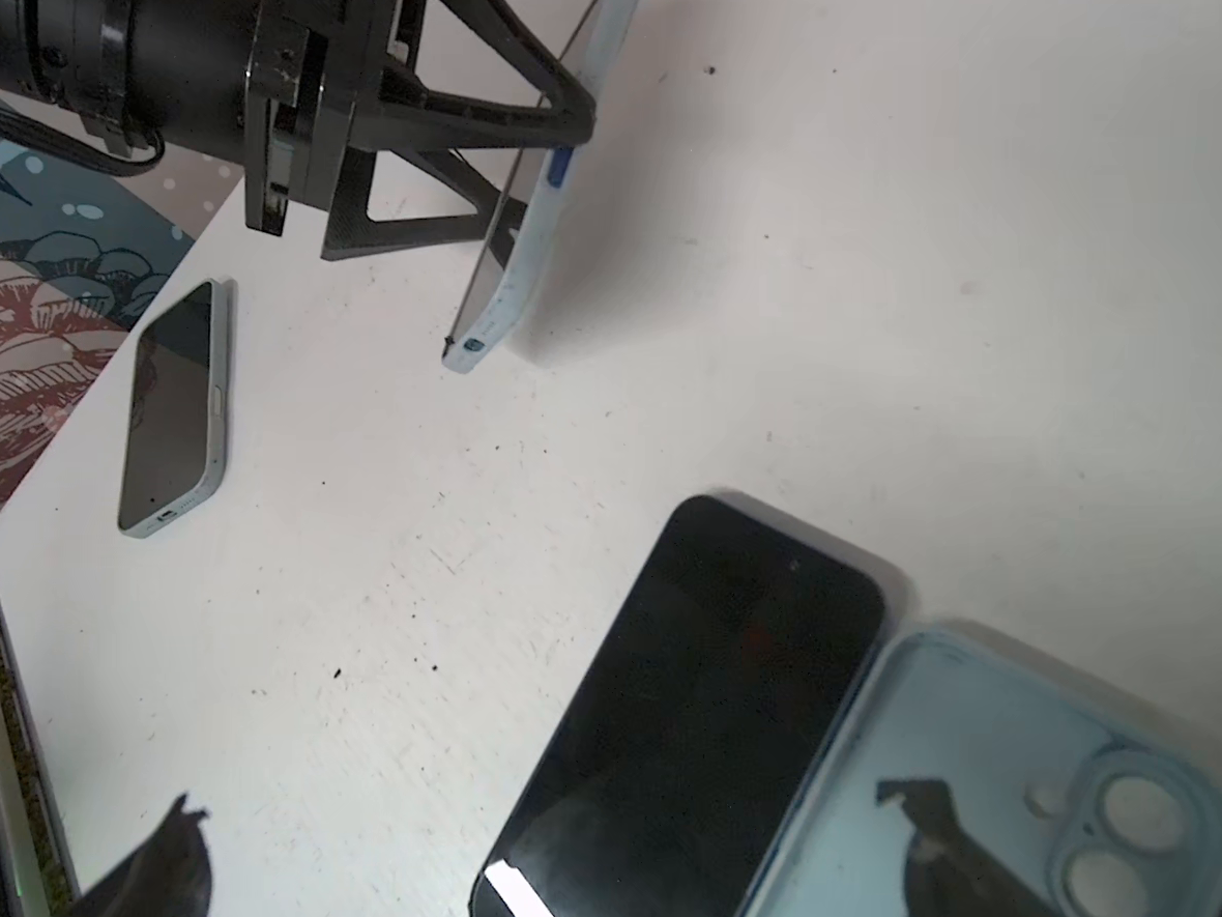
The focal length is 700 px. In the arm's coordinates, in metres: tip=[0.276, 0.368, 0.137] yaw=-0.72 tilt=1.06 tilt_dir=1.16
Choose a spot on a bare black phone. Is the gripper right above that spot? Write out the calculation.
Bare black phone: at (687, 720)
Where the gripper would land: (765, 856)
Error right in the image ≈ -0.018 m
Error up in the image ≈ 0.033 m
Image right, in the arm's axes = (cos(yaw), sin(yaw)) = (cos(-0.72), sin(-0.72)) = (0.752, -0.659)
Image up, in the arm's axes = (-sin(yaw), cos(yaw)) = (0.659, 0.752)
Move = error right × image right + error up × image up = -0.018 × (0.752, -0.659) + 0.033 × (0.659, 0.752) = (0.008, 0.037) m
Goal = tip + move = (0.276, 0.368) + (0.008, 0.037) = (0.284, 0.405) m
Length of the move = √(0.008² + 0.037²) = 0.038 m
Lined up (within 0.02 m)? 0.038 ≥ 0.02, so no
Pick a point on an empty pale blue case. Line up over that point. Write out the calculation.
Empty pale blue case: at (836, 896)
Where the gripper would land: (765, 856)
Error right in the image ≈ 0.014 m
Error up in the image ≈ -0.009 m
Image right, in the arm's axes = (cos(yaw), sin(yaw)) = (cos(-0.72), sin(-0.72)) = (0.752, -0.659)
Image up, in the arm's axes = (-sin(yaw), cos(yaw)) = (0.659, 0.752)
Move = error right × image right + error up × image up = 0.014 × (0.752, -0.659) + (-0.009) × (0.659, 0.752) = (0.005, -0.016) m
Goal = tip + move = (0.276, 0.368) + (0.005, -0.016) = (0.281, 0.352) m
Length of the move = √(0.005² + (-0.016)²) = 0.017 m
Lined up before moving (within 0.02 m)? 0.017 < 0.02, so yes
